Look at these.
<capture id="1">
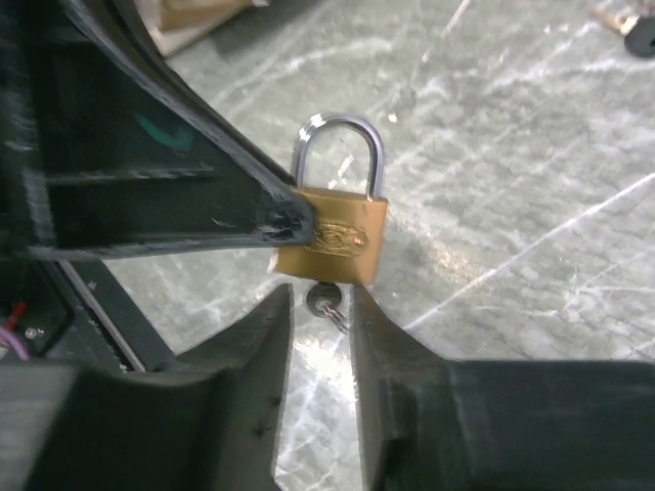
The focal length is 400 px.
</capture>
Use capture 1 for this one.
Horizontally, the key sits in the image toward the right.
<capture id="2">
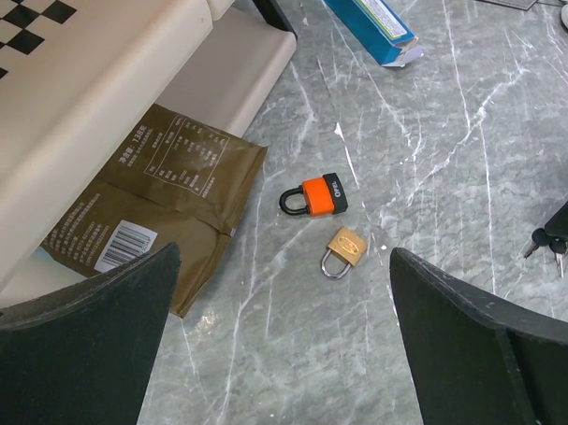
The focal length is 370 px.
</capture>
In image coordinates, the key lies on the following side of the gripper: right.
